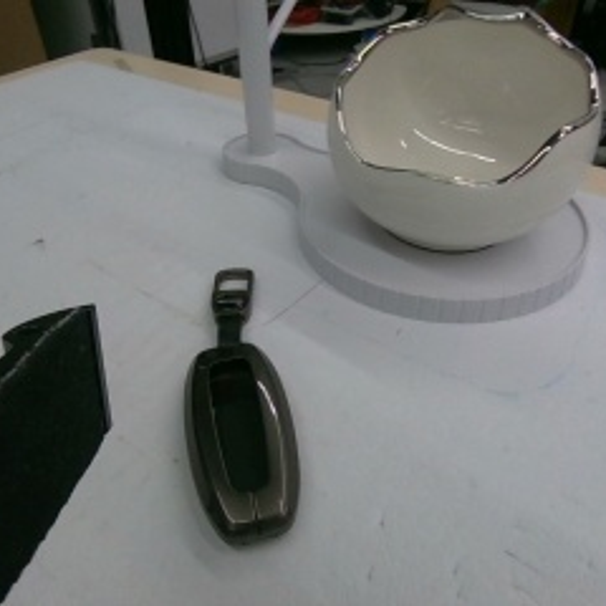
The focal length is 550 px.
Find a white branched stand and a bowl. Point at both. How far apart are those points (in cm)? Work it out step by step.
White branched stand: pixel (493, 284), depth ~ 27.2 cm
Bowl: pixel (468, 114), depth ~ 32.3 cm
Gap in the image plane ~ 10.2 cm
Depth gap = 32.3 - 27.2 = 5.1 cm
Total distance = sqrt(gap in the image plane**2 + depth gap**2) = sqrt(10.2**2 + 5.1**2) = 11.4 cm
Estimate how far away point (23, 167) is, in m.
0.420
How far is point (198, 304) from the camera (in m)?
0.287
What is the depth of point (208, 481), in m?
0.194
